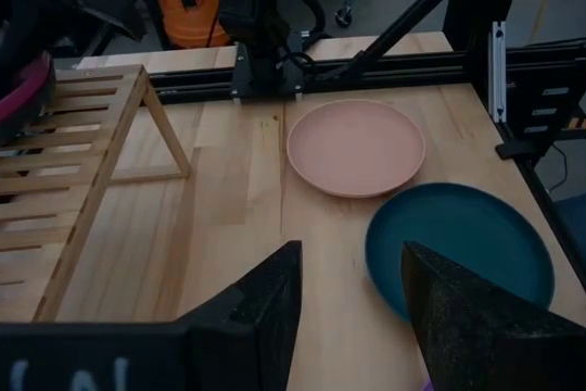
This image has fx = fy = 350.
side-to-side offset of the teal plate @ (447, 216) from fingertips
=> 0.141 metres to the right, approximately.
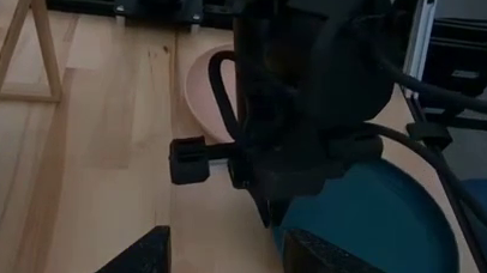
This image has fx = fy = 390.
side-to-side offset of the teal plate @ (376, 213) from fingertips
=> 0.186 metres to the right, approximately.
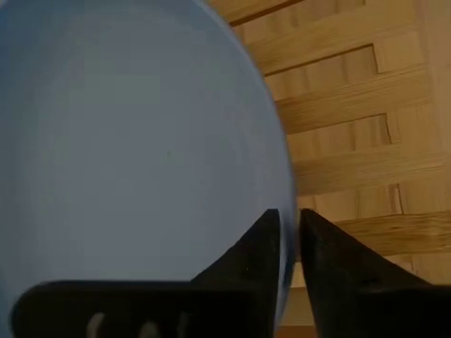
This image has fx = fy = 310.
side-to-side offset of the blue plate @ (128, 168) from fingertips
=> 0.075 metres to the left, approximately.
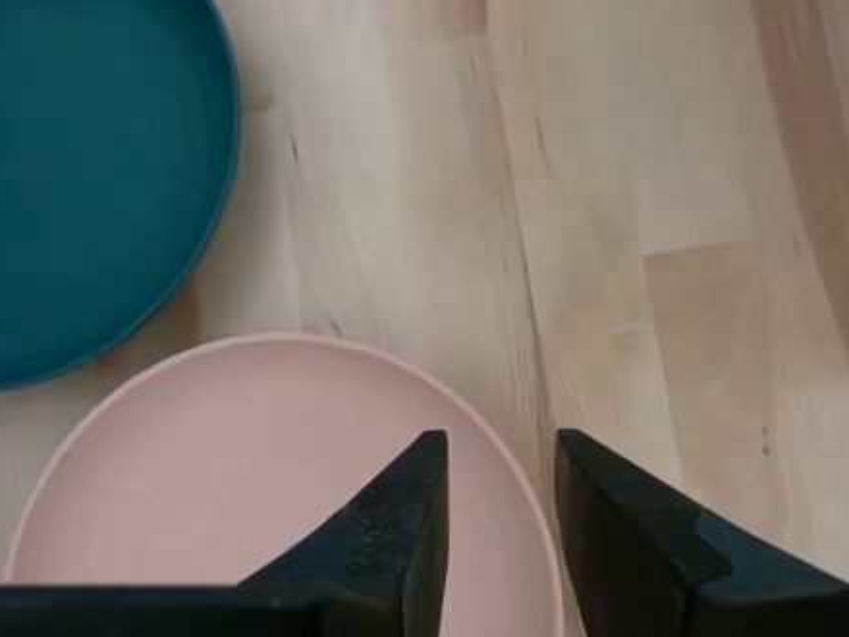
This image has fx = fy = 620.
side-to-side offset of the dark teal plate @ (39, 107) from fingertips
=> 0.179 metres to the left, approximately.
